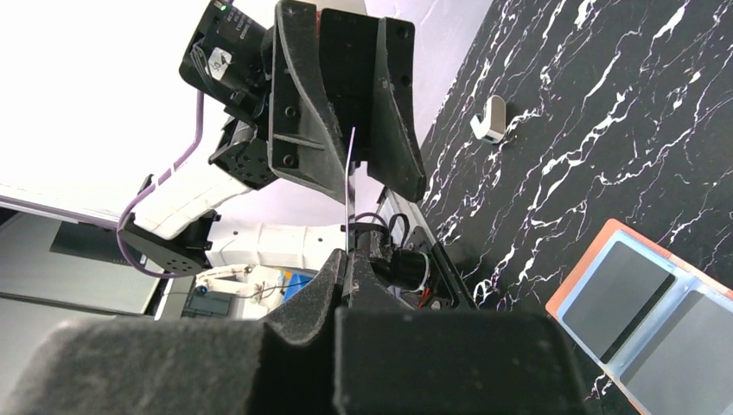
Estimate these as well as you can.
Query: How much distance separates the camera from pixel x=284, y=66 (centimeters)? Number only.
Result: 21.8
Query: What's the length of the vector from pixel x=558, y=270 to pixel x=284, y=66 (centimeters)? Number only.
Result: 31.5
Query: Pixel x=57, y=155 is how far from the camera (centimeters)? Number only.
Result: 68.8
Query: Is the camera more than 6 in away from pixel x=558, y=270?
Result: Yes.
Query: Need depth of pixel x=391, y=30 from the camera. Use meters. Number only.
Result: 0.225
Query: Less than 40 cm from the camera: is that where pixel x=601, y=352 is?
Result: Yes.
